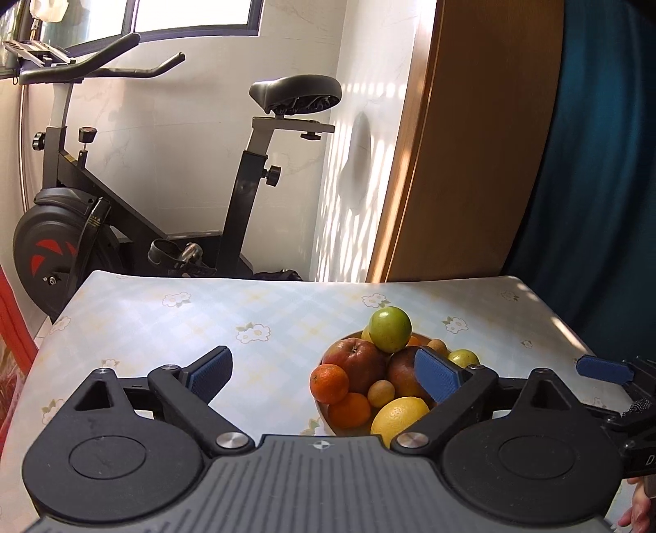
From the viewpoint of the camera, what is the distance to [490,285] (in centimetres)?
57.1

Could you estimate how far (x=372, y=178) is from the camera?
613mm

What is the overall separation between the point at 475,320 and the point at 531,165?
0.343 meters

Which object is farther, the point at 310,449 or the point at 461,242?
the point at 461,242

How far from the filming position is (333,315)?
43.8 cm

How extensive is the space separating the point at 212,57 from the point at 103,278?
744 mm

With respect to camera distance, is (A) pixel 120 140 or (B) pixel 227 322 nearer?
(B) pixel 227 322

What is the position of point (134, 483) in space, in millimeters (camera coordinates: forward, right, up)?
(40, -36, -39)

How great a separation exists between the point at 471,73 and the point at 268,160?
0.738 metres

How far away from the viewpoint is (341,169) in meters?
0.817

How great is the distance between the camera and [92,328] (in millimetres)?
335

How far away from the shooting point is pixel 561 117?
42.0 cm

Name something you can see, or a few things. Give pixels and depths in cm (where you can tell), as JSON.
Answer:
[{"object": "bowl", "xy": [324, 418], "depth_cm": 26.9}, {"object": "table", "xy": [164, 320], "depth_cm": 37.8}, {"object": "blue curtain", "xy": [594, 185]}, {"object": "wooden door", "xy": [471, 164], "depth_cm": 46.1}, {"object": "exercise bike", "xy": [102, 213], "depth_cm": 64.0}]

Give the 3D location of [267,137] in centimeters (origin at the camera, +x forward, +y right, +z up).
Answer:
(67.0, -13.1, 33.4)

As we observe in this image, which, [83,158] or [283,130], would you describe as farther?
[283,130]

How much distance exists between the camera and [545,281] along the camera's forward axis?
585 millimetres

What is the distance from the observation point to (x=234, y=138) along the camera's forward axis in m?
0.897

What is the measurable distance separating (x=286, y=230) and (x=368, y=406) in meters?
0.924
